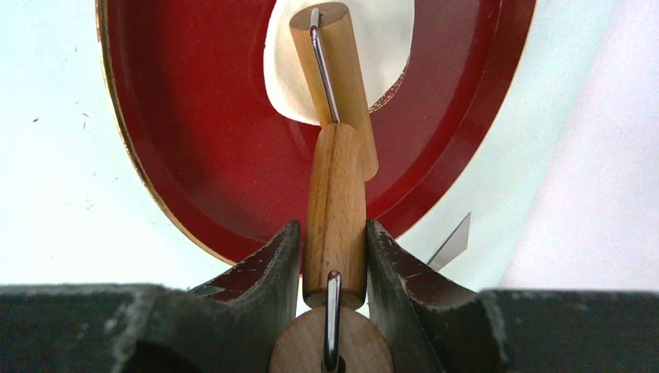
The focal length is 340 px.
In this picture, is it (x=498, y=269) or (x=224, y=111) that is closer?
(x=224, y=111)

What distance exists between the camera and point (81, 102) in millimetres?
135

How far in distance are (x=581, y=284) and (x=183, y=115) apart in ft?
2.320

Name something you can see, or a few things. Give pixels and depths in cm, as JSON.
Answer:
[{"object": "plate", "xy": [194, 116], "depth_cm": 16.4}, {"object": "thin white dumpling wrapper", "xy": [388, 39], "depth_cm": 21.6}]

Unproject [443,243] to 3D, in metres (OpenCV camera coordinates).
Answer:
(0.145, 0.073, 0.437)

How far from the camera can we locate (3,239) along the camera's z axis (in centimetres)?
14.1

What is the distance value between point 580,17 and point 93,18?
0.470 meters

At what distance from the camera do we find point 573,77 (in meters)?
0.448

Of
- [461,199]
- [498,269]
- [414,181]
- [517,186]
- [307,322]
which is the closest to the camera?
[307,322]

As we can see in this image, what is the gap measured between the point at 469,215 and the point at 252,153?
0.349 m

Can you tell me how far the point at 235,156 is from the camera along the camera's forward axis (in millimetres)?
188

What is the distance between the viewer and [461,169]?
306 millimetres

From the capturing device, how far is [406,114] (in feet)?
0.863

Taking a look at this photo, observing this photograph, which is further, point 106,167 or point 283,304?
point 106,167

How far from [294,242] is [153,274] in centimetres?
11.6

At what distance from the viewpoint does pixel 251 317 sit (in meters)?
0.065

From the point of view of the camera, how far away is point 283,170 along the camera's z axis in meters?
0.214

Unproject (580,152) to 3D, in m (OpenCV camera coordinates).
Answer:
(0.391, -0.056, 0.520)
